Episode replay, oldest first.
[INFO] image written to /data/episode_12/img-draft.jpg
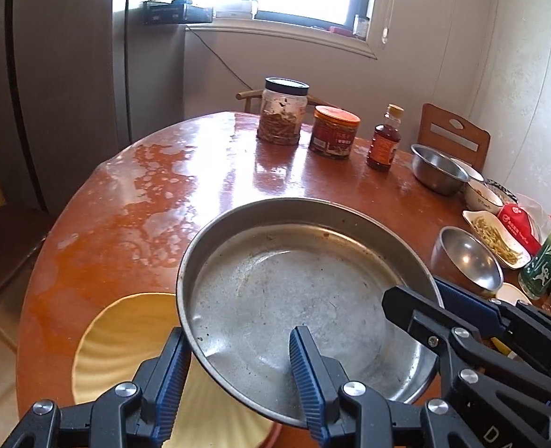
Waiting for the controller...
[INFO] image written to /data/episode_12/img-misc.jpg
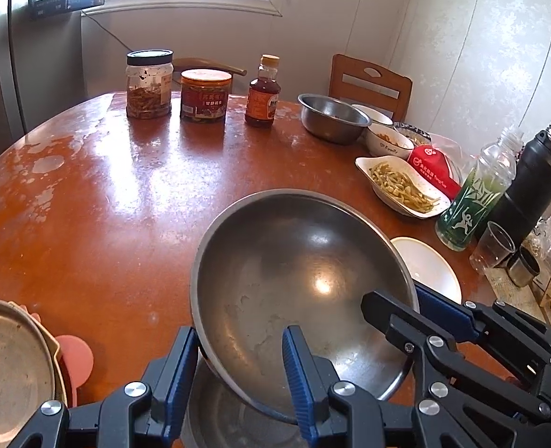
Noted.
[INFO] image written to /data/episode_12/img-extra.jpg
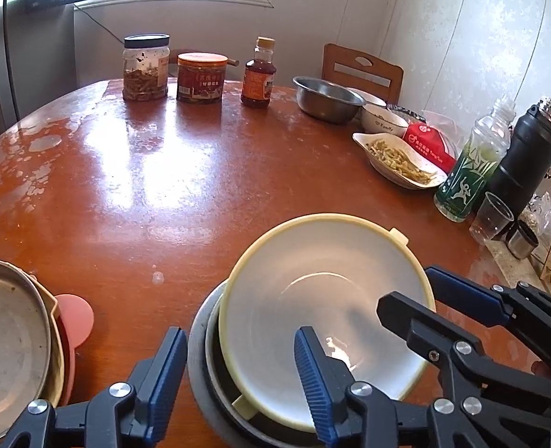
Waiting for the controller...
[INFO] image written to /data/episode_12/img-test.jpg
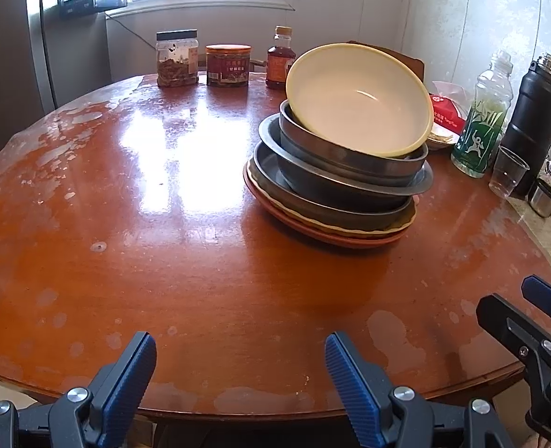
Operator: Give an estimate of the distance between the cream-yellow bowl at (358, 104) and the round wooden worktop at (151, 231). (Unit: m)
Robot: 0.193 meters
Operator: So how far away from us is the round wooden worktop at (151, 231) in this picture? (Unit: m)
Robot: 0.221 meters
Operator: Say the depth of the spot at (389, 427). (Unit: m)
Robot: 0.061 meters
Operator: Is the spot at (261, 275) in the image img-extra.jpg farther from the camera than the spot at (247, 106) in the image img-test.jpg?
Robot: no
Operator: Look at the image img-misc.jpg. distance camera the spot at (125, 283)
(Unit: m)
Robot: 0.251 meters
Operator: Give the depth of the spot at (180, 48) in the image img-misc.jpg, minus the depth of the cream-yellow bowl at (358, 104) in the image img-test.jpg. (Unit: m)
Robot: 0.920 meters
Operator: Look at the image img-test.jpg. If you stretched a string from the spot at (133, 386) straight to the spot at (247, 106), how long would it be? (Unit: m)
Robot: 0.492 meters
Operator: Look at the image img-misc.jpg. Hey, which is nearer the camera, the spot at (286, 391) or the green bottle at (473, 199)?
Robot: the spot at (286, 391)
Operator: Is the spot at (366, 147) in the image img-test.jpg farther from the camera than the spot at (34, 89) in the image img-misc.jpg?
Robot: no
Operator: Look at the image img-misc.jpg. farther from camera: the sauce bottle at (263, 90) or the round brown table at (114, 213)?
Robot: the sauce bottle
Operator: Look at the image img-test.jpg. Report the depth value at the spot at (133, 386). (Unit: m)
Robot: 0.076 meters
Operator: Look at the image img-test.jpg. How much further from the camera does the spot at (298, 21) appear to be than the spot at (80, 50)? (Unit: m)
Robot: 0.377 meters
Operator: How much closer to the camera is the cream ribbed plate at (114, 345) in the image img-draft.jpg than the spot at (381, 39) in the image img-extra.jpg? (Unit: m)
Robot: 1.094 meters
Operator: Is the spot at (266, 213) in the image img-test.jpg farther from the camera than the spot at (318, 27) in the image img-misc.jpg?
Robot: no
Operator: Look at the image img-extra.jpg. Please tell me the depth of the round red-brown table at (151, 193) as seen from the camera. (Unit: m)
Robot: 0.307 meters
